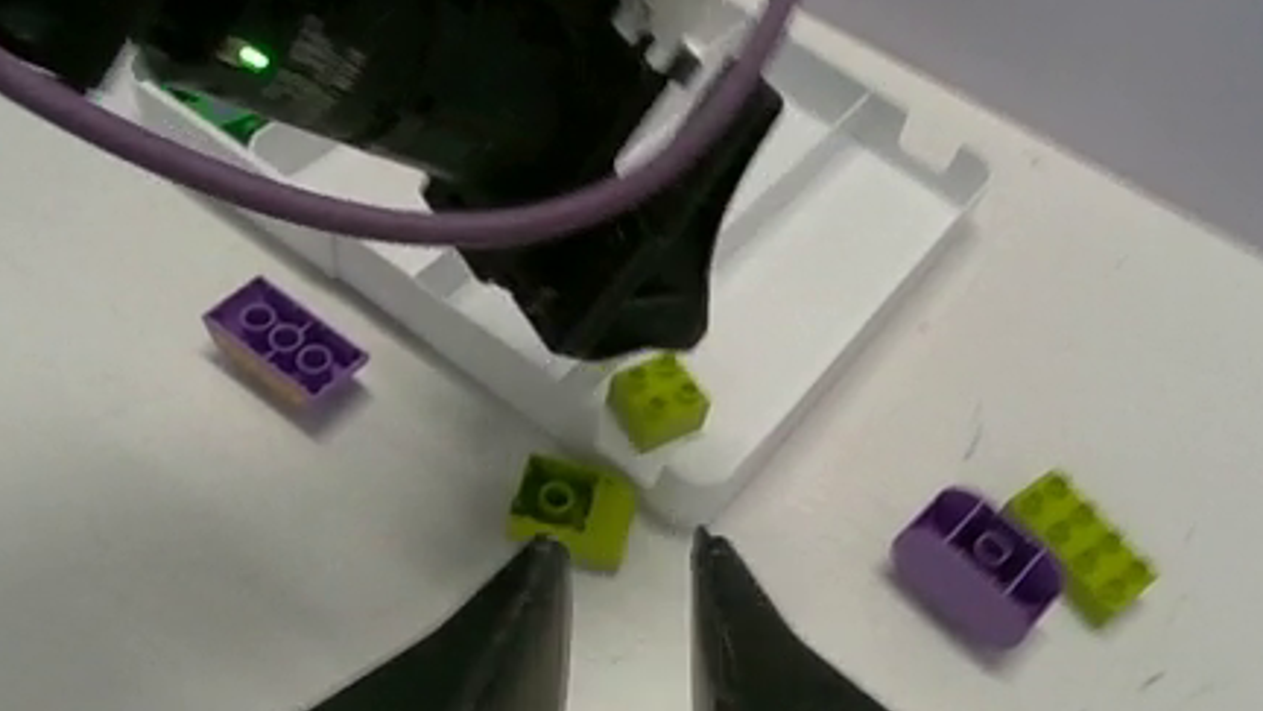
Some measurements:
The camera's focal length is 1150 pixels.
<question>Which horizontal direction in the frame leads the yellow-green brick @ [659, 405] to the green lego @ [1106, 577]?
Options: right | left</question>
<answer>right</answer>
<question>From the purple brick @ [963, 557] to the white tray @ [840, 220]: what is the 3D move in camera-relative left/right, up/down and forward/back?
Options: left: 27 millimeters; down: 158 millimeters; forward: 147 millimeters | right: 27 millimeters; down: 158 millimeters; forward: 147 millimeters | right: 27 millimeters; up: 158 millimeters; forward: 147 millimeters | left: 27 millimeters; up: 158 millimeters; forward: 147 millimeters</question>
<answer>left: 27 millimeters; up: 158 millimeters; forward: 147 millimeters</answer>
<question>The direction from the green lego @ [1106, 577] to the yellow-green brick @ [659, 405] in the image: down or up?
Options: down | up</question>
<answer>up</answer>
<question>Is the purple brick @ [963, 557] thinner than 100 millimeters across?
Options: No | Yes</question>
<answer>Yes</answer>
